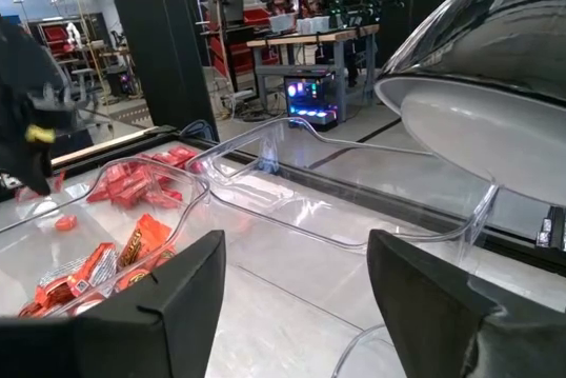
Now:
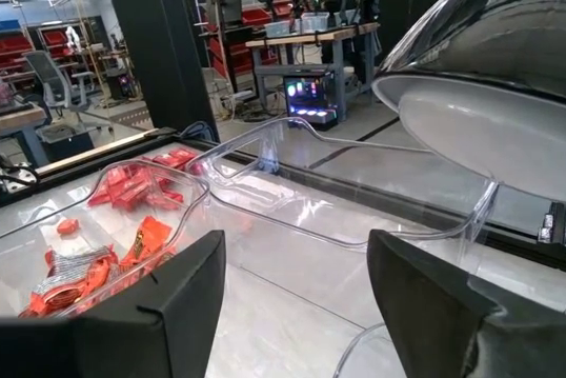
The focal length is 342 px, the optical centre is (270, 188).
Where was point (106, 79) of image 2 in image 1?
[106, 76]
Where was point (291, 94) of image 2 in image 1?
[292, 94]
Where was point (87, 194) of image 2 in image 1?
[86, 191]
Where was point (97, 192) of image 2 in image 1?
[96, 189]
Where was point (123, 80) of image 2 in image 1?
[123, 77]
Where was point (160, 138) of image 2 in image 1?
[160, 136]
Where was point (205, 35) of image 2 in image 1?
[206, 34]
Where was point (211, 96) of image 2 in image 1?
[212, 95]
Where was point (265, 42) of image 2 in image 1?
[266, 42]
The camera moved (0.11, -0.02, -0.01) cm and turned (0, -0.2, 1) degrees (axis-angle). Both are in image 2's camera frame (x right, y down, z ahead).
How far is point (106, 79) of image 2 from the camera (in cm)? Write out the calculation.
Same point in image 1: (106, 76)
Lens distortion: small
With the camera's turn undone = (106, 76) rotated by (0, 0.2, -1) degrees = (106, 79)
Disparity in x = 106 - 106 = 0 px, too small to triangulate
Estimated depth: about 433.8 cm
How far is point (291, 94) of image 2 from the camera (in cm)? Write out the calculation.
Same point in image 1: (292, 94)
Lens distortion: small
With the camera's turn undone = (292, 94) rotated by (0, 0.2, -1) degrees = (292, 94)
Disparity in x = 292 - 291 = 1 px, too small to triangulate
Estimated depth: about 325.0 cm
